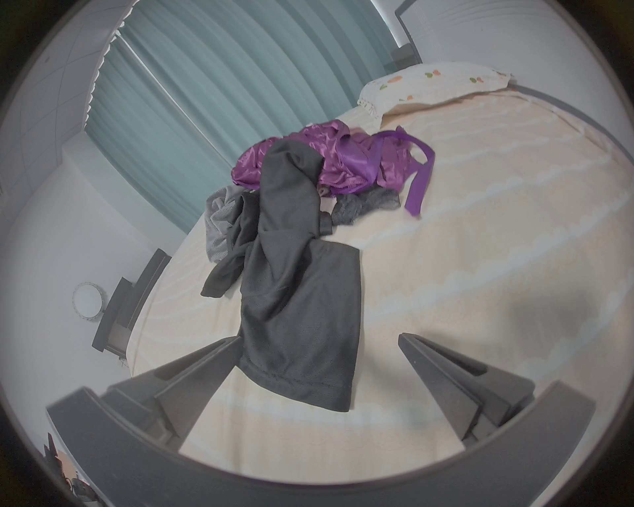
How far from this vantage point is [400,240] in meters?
0.156

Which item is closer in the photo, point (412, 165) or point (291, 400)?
point (291, 400)

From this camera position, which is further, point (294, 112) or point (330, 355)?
point (294, 112)

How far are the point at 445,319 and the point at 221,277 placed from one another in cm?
28.1

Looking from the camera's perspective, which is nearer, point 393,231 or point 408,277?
point 408,277

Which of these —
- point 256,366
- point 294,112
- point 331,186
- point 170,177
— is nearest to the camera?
point 256,366

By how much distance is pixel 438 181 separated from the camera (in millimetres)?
167

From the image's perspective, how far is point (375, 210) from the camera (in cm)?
19.9

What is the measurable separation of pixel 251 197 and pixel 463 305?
30.5 centimetres

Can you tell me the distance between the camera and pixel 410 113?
0.334 meters

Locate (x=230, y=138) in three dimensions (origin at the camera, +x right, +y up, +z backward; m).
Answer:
(-0.761, 1.027, -1.242)

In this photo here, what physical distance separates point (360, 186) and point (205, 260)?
1.559ft

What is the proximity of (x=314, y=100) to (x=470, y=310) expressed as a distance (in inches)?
58.73

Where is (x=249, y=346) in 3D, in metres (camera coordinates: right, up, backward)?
(-0.070, -0.097, -0.159)

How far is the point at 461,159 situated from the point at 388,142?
11.3cm

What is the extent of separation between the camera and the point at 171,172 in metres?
1.500

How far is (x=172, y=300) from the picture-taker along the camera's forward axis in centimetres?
45.2

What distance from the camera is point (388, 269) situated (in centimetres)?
14.6

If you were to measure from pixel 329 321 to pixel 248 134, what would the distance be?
1.639 meters

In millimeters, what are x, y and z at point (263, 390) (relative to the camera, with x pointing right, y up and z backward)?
(-51, -129, -132)

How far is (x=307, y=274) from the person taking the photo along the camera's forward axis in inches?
7.14

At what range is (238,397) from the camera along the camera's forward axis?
138 mm

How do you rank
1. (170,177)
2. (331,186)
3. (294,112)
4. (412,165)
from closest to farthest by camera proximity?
(412,165) → (331,186) → (294,112) → (170,177)
